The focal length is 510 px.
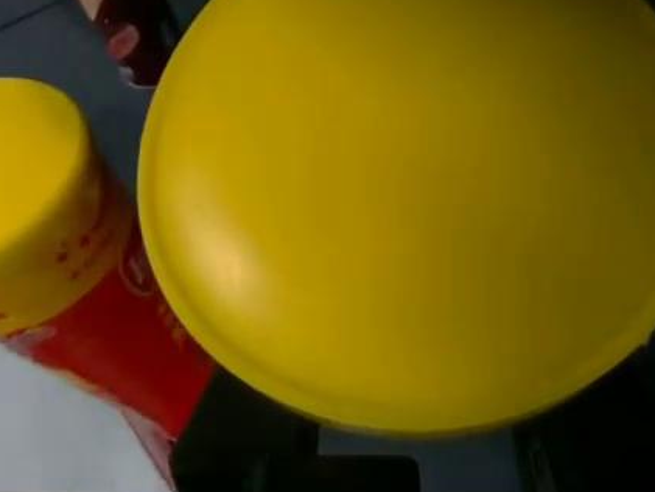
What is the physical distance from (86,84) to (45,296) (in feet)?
1.299

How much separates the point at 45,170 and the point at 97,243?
2.4 centimetres

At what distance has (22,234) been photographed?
0.403ft

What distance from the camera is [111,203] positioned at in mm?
146

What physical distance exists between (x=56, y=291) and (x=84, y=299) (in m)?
0.010

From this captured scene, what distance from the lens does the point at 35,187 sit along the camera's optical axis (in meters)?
0.127

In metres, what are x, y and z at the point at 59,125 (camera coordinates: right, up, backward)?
(-0.068, 0.031, -0.135)

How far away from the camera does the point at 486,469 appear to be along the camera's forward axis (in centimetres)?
26.5

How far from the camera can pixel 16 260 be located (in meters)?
0.125

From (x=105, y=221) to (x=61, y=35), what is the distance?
472mm

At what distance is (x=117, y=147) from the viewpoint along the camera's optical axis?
1.393ft

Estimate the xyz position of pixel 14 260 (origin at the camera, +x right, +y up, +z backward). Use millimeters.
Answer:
(-73, -3, -125)

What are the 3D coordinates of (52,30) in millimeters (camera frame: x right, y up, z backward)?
(-275, 217, -525)

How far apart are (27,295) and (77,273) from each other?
0.012 metres

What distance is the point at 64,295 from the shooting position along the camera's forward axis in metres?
0.142

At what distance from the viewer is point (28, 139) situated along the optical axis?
13.3 cm

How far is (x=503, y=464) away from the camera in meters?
0.266
